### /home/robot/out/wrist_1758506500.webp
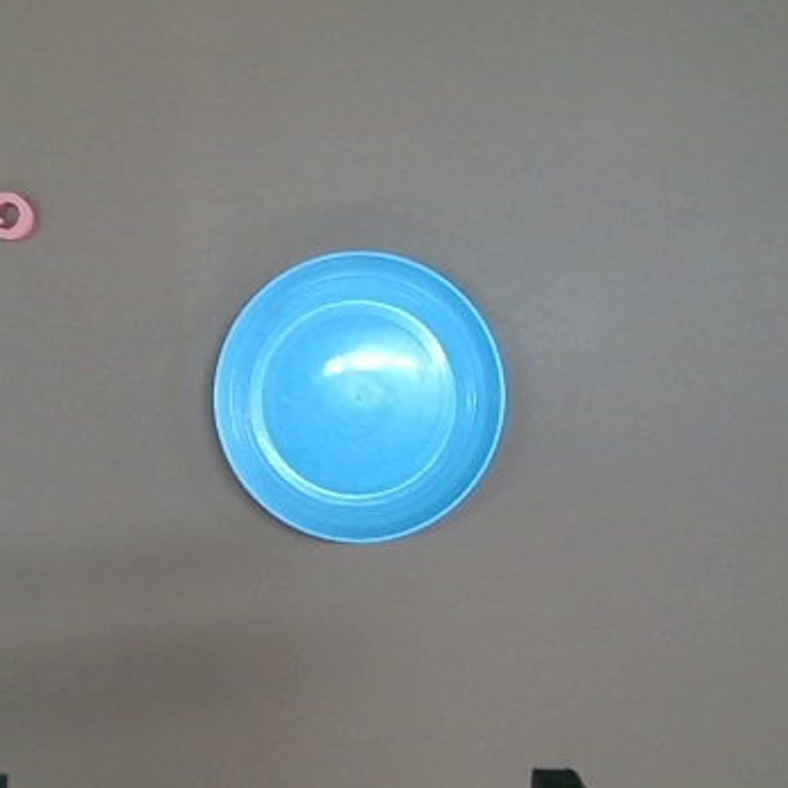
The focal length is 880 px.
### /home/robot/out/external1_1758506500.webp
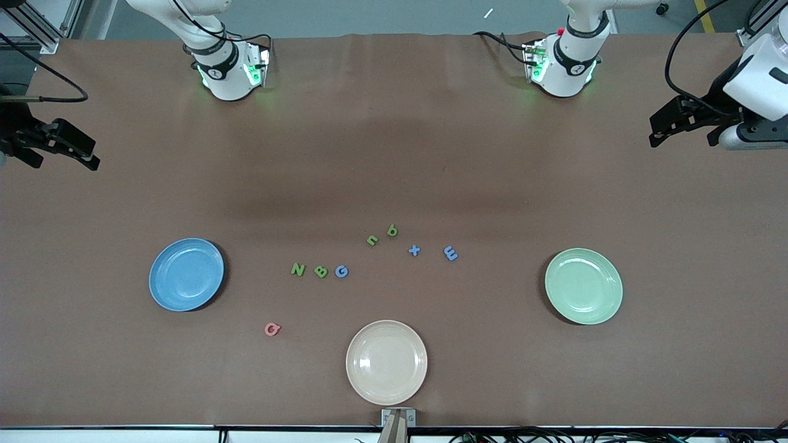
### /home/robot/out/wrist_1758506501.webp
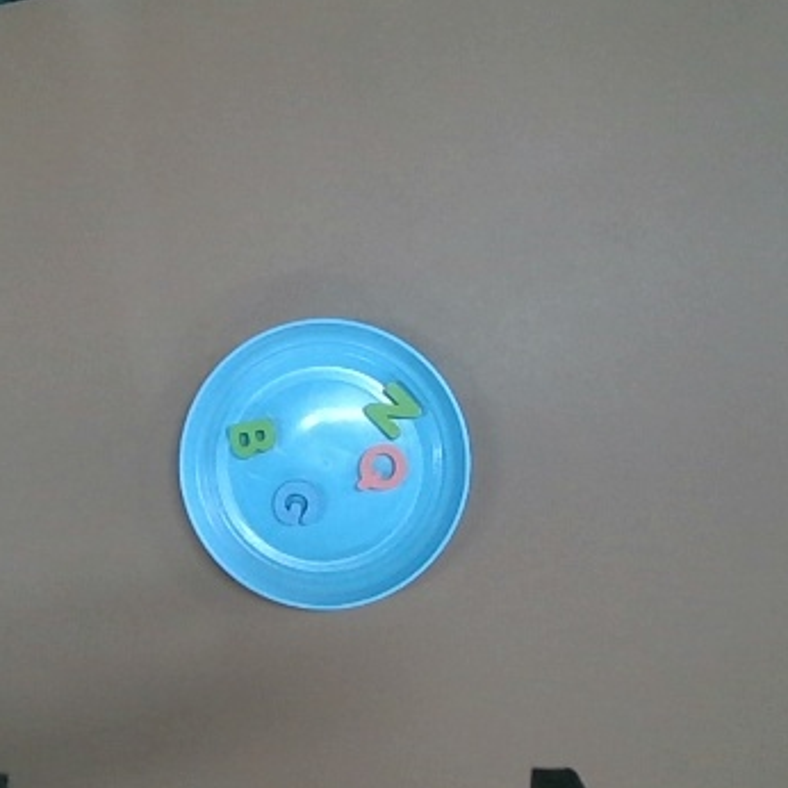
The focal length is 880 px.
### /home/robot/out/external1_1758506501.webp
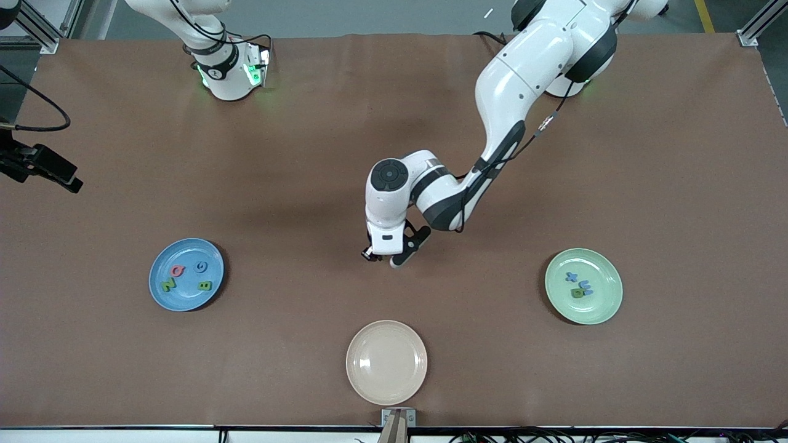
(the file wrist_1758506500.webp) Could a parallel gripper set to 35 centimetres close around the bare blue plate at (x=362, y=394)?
Yes

